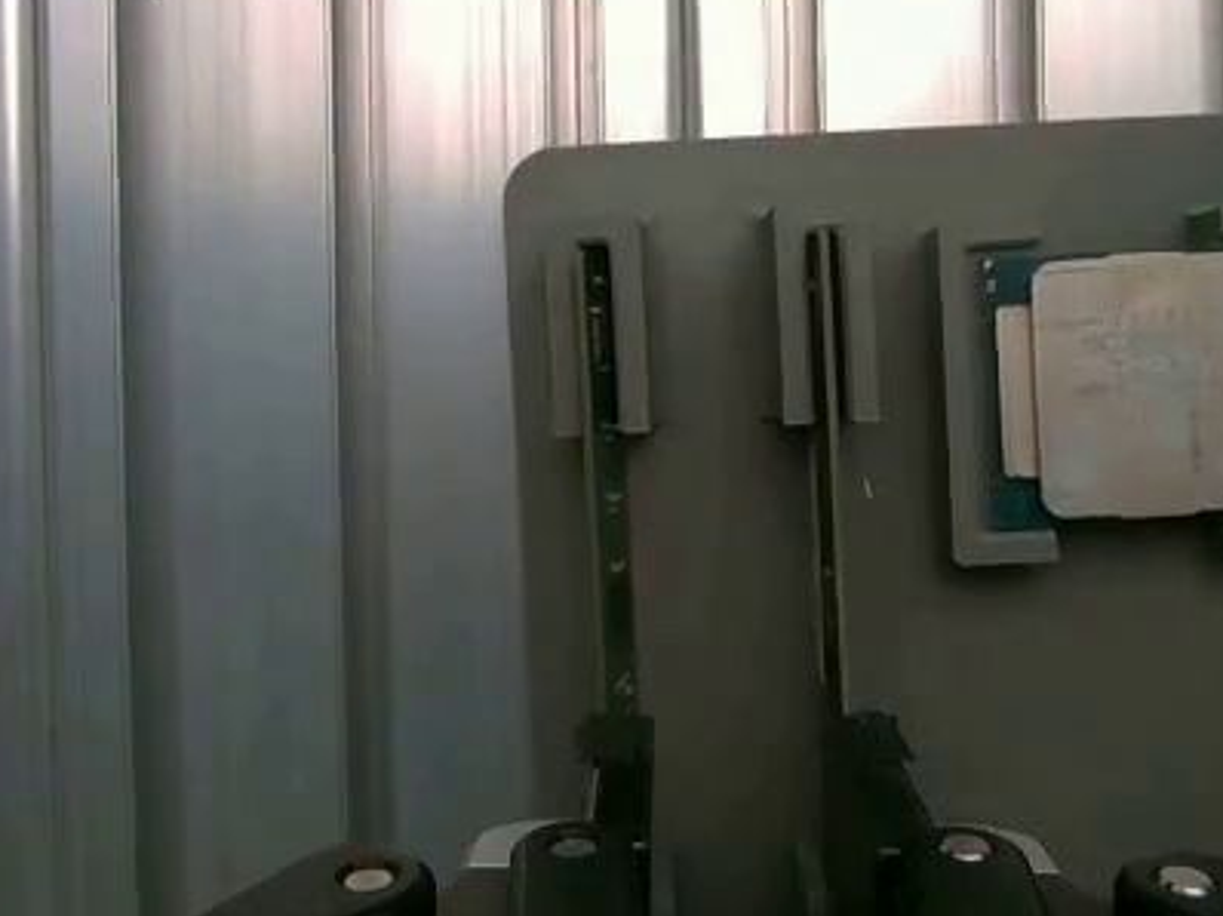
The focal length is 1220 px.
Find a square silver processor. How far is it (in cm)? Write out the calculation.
Location: (1141, 367)
Endpoints: (1140, 256), (1152, 517)
Span in the image = sqrt((1152 - 1140)**2 + (517 - 256)**2) = 261 px
Real span ~ 4.3 cm
Distance = focal length * real span / span in the image = 1220 * 4.3 / 261 = 20.1 cm
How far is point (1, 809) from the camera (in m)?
0.224
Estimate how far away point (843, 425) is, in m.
0.210
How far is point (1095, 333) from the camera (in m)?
0.198
